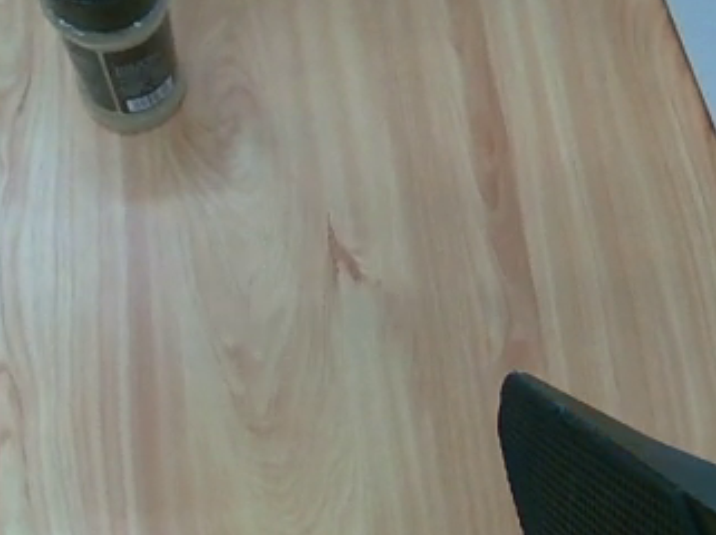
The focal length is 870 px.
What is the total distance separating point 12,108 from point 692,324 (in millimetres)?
270

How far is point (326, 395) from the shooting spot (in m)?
0.313

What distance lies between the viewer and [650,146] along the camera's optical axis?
0.353 m

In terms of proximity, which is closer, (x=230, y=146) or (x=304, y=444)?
(x=304, y=444)

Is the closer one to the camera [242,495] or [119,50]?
[119,50]

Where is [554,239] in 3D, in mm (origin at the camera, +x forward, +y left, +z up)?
(339, -73, 10)

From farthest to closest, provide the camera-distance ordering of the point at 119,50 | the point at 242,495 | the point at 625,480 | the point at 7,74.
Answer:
the point at 7,74
the point at 242,495
the point at 119,50
the point at 625,480

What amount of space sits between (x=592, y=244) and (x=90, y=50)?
0.645ft

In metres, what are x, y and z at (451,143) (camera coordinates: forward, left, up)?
(0.341, -0.035, 0.047)

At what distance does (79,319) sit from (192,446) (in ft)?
0.204

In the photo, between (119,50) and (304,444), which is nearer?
(119,50)

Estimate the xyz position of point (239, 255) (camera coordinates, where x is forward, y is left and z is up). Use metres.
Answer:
(0.320, 0.044, 0.004)

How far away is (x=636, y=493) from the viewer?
0.105 m

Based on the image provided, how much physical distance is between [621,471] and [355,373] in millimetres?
210

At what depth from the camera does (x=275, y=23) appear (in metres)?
0.342

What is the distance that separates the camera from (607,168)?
34.8 cm

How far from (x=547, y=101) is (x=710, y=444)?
142 mm

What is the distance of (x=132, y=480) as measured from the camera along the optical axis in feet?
0.971

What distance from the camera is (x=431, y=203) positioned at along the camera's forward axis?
0.335 metres

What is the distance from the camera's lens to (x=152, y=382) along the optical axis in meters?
0.305

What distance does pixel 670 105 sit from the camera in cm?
35.8

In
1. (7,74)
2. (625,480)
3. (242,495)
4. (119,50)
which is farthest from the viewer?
(7,74)

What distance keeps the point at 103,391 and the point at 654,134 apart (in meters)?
0.233
